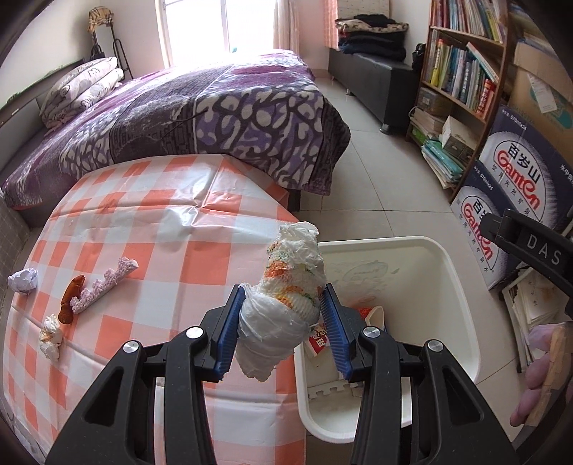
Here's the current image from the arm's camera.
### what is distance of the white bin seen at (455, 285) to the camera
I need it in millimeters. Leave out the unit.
218

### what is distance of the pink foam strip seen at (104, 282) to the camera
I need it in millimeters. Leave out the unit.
216

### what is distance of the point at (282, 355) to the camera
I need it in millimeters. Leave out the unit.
97

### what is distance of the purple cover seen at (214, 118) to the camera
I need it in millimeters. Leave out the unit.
402

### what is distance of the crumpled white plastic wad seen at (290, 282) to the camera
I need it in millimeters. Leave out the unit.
100

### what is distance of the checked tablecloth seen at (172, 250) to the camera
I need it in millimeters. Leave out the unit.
256

